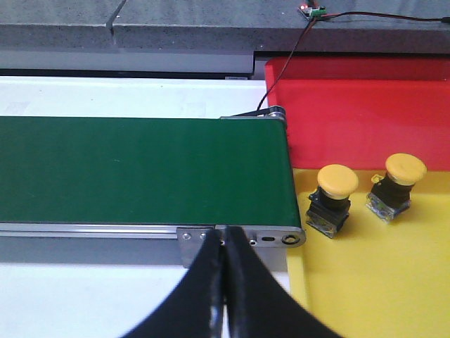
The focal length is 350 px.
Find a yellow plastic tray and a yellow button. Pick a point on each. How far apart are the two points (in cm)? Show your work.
Yellow plastic tray: pixel (375, 281), depth: about 34.1 cm
Yellow button: pixel (336, 179), depth: about 33.3 cm
Difference in the image plane: about 10.8 cm
Depth difference = 34.1 - 33.3 = 0.8 cm
Straight-line distance = sqrt(difference in the image plane^2 + depth difference^2) = sqrt(10.8^2 + 0.8^2) = 10.8 cm
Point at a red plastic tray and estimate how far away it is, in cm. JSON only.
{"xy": [356, 110], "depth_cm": 53.2}
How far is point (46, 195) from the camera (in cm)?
33.3
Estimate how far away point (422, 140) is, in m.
0.49
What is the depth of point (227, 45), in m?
0.55
